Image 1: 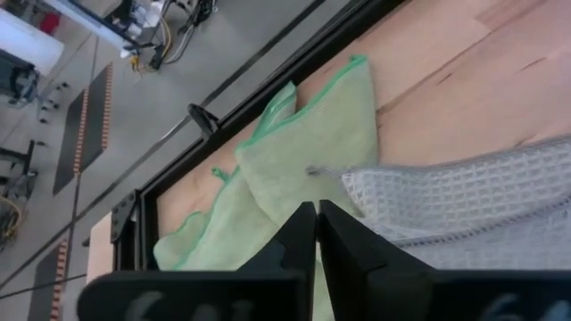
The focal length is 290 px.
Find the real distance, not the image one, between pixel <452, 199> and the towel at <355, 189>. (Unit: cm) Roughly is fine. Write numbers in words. Seven centimetres.
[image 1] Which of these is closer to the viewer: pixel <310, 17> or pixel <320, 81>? Pixel <320, 81>.
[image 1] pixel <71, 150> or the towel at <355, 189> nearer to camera The towel at <355, 189>.
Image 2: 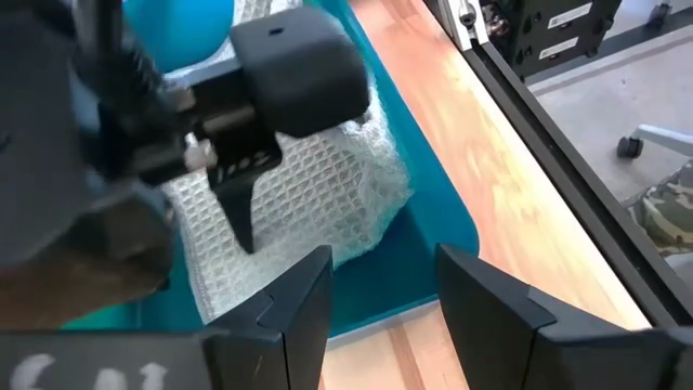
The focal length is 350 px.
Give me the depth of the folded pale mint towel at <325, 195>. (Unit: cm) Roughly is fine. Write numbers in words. Nineteen centimetres.
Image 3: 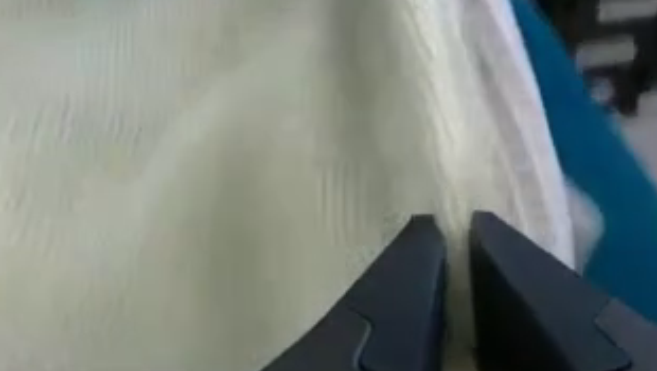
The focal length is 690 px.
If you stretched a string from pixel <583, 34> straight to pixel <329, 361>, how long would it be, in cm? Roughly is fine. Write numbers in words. Forty-seven centimetres.
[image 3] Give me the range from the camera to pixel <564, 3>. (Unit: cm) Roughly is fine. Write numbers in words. Forty-five centimetres.
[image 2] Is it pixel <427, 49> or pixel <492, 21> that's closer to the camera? Pixel <427, 49>.
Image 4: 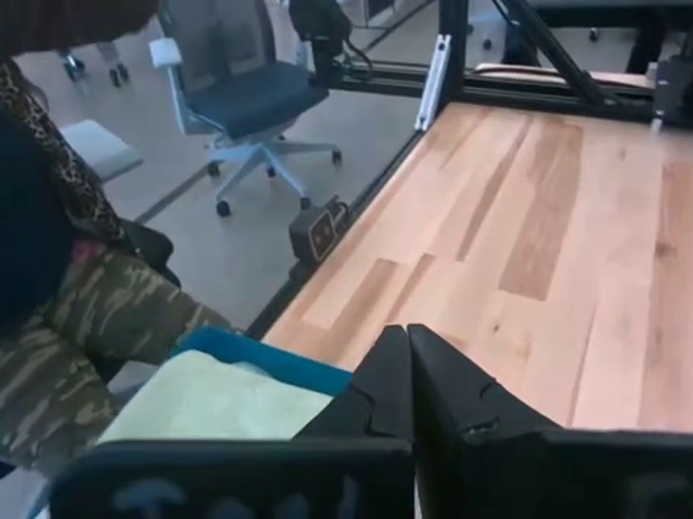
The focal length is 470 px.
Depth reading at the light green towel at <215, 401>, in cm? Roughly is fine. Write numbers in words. Thirty-two centimetres.
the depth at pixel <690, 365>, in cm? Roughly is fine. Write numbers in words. Thirty-eight centimetres.
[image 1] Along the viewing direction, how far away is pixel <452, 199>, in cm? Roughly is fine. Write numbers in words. Twenty-one centimetres.
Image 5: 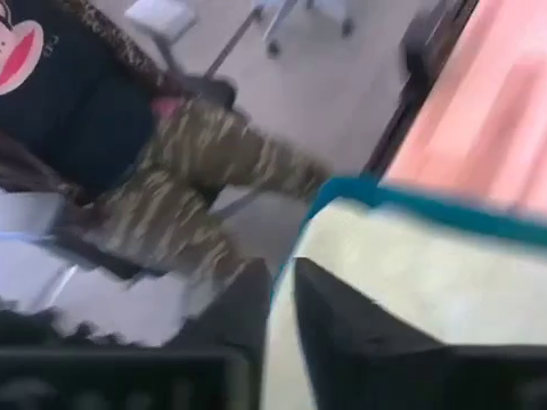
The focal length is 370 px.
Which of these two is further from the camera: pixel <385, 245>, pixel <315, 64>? Pixel <315, 64>.
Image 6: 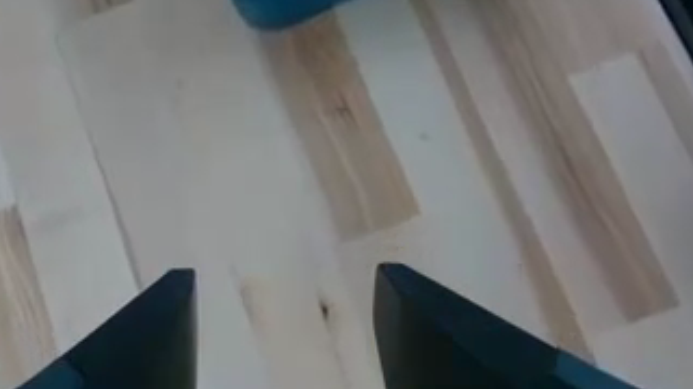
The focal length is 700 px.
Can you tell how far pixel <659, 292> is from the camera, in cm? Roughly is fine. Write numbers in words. Thirty-three centimetres.
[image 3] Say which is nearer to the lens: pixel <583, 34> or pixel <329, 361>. Pixel <329, 361>.
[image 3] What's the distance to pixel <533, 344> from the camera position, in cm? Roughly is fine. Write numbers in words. Seven centimetres.
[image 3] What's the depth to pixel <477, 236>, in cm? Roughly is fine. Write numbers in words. Nine centimetres.
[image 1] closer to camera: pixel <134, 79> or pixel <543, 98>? Pixel <543, 98>.
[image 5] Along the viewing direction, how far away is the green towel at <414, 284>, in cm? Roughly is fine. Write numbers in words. Twenty-one centimetres.
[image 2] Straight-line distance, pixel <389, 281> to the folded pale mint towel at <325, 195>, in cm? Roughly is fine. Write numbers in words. Six centimetres.
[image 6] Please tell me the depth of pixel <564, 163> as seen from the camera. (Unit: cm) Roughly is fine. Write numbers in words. Thirty-four centimetres.
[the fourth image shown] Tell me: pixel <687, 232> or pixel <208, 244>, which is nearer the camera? Pixel <687, 232>.
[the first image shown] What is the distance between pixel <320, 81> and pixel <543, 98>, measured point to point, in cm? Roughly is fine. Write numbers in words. Nineteen centimetres.
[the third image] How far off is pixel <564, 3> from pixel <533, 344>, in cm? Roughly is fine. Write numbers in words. Forty-three centimetres.
